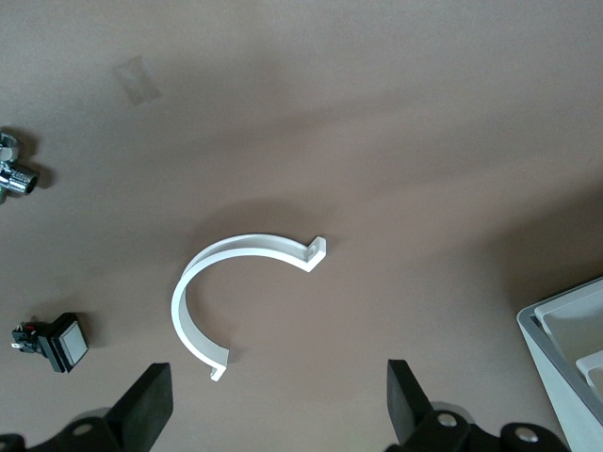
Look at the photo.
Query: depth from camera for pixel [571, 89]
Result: 27.7 centimetres
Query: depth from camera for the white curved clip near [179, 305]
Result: 34.3 centimetres
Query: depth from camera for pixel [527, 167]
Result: 30.6 centimetres
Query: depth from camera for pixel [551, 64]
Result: 26.8 centimetres
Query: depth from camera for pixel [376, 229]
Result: 33.0 centimetres
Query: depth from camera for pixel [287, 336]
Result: 38.9 centimetres
